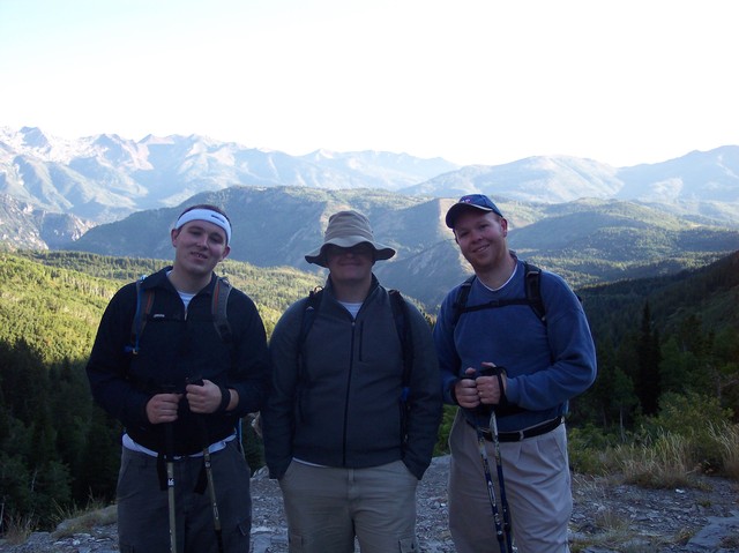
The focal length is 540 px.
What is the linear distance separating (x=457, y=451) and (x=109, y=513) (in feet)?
19.2

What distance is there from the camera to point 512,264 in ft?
12.8

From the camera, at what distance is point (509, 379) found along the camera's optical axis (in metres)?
3.56

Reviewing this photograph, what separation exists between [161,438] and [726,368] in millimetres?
28675

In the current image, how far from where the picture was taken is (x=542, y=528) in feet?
11.9

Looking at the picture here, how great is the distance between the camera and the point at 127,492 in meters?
3.71

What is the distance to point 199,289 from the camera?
12.8 feet

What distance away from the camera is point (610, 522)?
598cm

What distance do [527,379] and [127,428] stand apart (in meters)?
2.78

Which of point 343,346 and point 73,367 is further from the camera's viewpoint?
point 73,367

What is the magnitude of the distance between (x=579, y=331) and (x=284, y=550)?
452 centimetres

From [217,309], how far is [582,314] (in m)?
2.55

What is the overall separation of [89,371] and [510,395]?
2872 millimetres

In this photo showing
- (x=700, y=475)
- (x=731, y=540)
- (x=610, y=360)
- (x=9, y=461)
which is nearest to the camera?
(x=731, y=540)

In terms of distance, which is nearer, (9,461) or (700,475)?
(700,475)

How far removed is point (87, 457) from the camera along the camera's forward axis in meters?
36.0

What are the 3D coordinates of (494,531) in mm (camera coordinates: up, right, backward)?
(-1855, 910, -3893)

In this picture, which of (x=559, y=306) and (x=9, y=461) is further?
(x=9, y=461)

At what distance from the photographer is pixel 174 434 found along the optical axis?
3715 millimetres

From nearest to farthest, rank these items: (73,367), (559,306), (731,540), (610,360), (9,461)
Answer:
(559,306) → (731,540) → (9,461) → (610,360) → (73,367)

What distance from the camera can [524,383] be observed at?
3529 mm

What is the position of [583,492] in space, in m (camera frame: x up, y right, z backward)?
(-2.92, 2.90, -7.25)

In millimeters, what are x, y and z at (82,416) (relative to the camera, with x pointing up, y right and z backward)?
(-14803, -30402, -56750)
